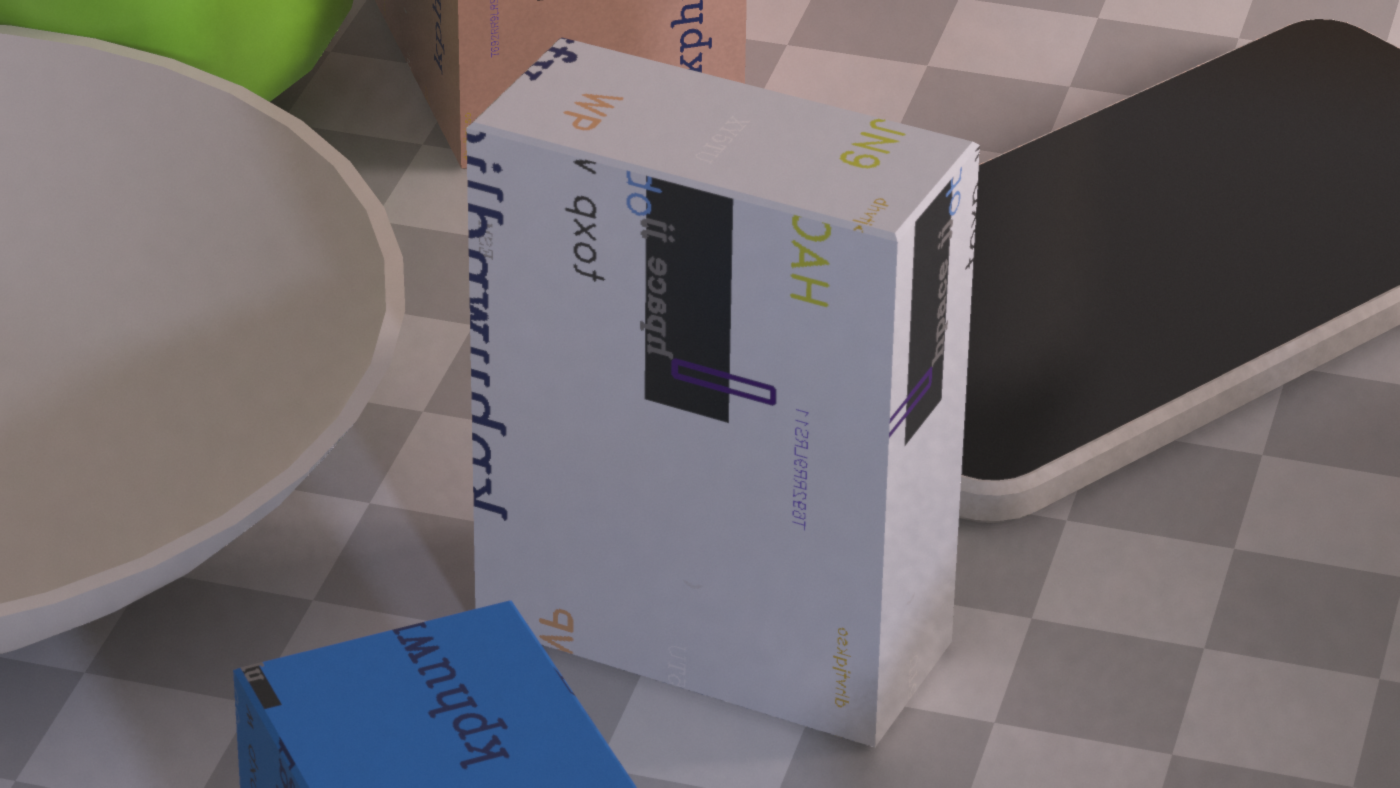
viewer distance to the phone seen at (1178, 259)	76.2 cm.
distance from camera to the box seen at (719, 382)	64.0 cm.
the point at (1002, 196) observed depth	77.9 cm.
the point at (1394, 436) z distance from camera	73.4 cm.
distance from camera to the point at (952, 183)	62.8 cm.
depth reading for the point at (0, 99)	76.6 cm.
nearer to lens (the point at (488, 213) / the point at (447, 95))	The point at (488, 213).
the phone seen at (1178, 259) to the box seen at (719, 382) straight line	14.7 cm.
